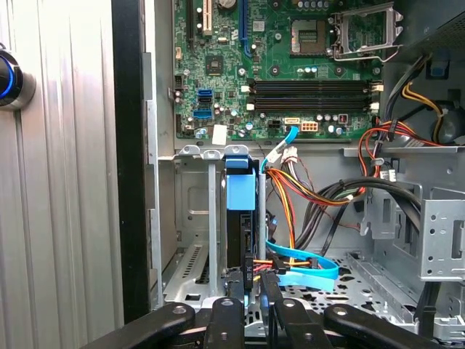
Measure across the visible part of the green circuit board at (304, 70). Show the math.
True size ≈ 24.4 cm
Edge pixels: (175, 70), (380, 70)
Apparent size = 380 − 175 = 205 px
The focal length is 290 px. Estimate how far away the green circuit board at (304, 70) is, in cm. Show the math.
Distance from the camera = focal length × true size / apparent size = 290 × 24.4 / 205 = 34.5 cm
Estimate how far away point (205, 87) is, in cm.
34.7
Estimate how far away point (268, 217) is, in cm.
36.2
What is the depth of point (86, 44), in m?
0.36
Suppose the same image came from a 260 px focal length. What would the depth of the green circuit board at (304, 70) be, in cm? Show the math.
Distance from the camera = focal length × true size / apparent size = 260 × 24.4 / 205 = 30.9 cm
